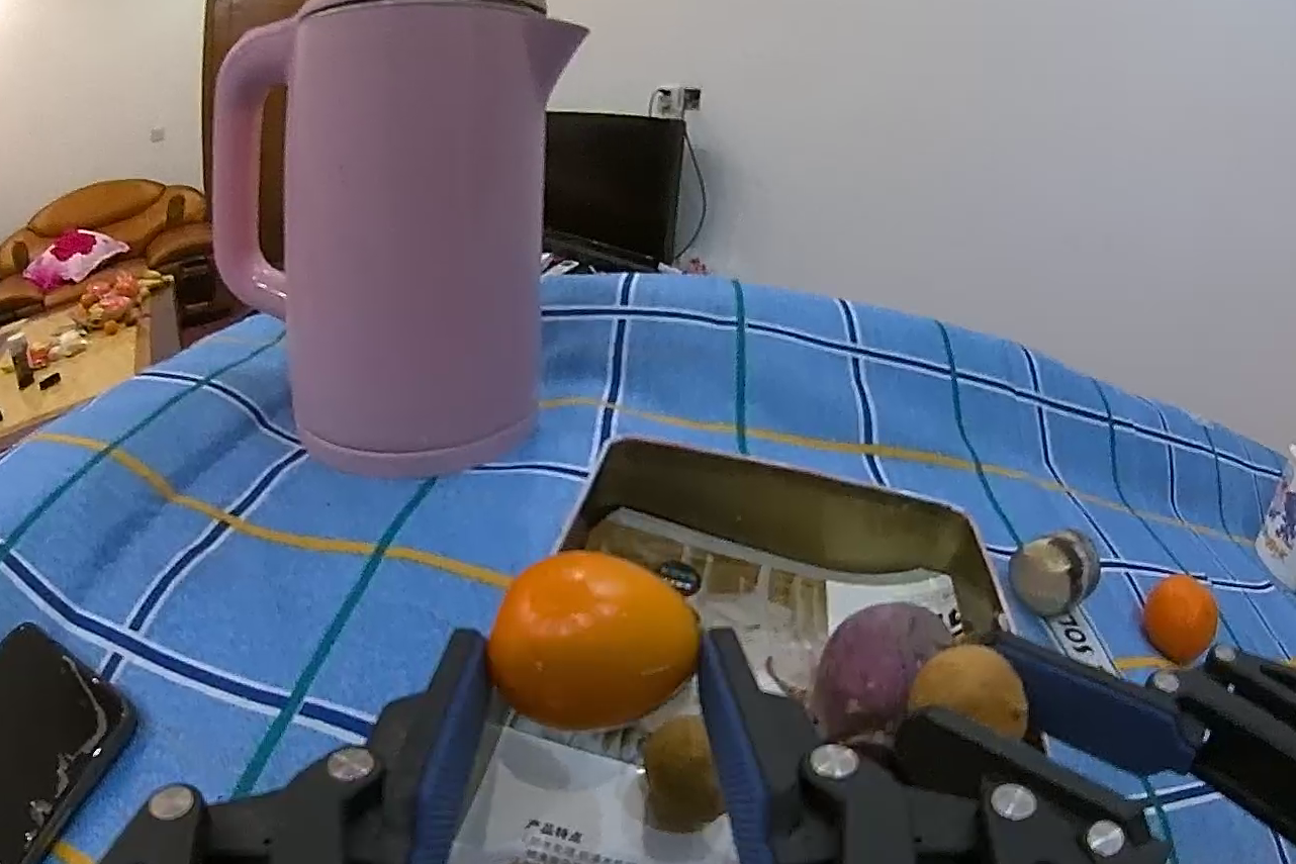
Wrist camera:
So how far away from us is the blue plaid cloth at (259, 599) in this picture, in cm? The blue plaid cloth at (259, 599) sits about 20.2 cm away.
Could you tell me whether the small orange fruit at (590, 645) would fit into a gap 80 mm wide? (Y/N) Y
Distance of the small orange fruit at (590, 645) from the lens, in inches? It's roughly 4.2 in from the lens.
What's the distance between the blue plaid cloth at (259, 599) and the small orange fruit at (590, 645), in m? Estimated: 0.157 m.
